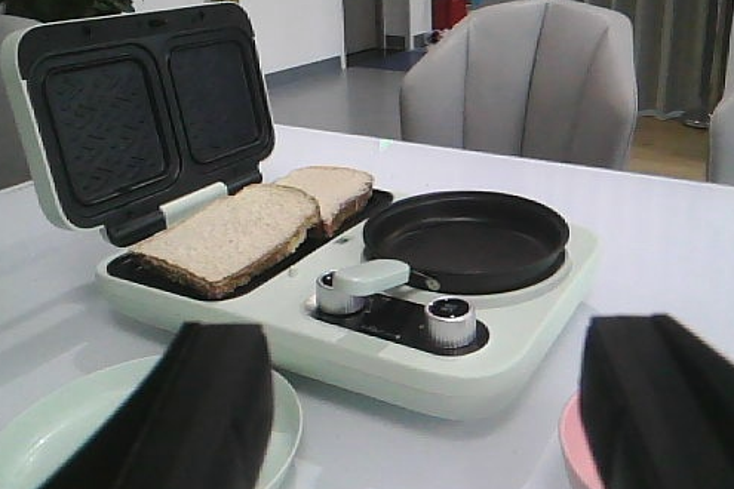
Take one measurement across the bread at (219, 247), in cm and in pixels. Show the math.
Actual span: about 13.5 cm
Opposite edges: (168, 276), (312, 197)
Span in pixels = sqrt((312 - 168)^2 + (276 - 197)^2) = 164 px
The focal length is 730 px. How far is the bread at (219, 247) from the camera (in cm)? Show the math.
Depth = focal length * actual span / span in pixels = 730 * 13.5 / 164 = 60.1 cm
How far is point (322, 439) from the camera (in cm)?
46.3
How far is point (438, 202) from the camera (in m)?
0.652
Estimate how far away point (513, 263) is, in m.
0.573
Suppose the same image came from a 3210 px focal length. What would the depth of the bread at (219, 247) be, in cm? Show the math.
Depth = focal length * actual span / span in pixels = 3210 * 13.5 / 164 = 264.2 cm
